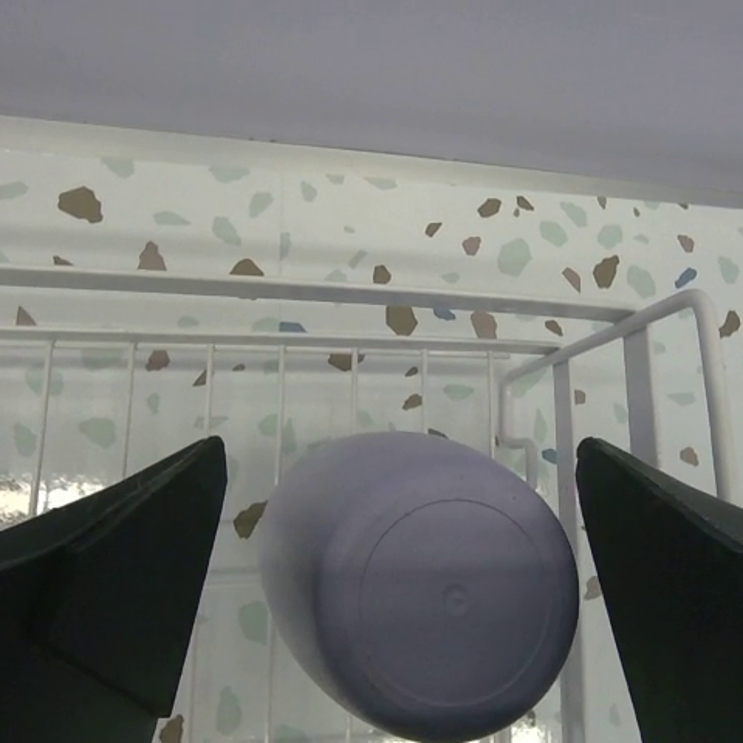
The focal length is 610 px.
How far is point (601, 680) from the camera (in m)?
0.272
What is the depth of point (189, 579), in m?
0.126
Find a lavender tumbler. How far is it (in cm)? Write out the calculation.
Location: (418, 571)
Edge pixels: (351, 712), (480, 454)
Size in the image = sqrt((480 - 351)^2 + (712 - 454)^2) = 288 px
Actual size: about 5.4 cm
Depth = focal length * actual size / size in the image = 610 * 5.4 / 288 = 11.4 cm
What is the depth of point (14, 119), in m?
0.267
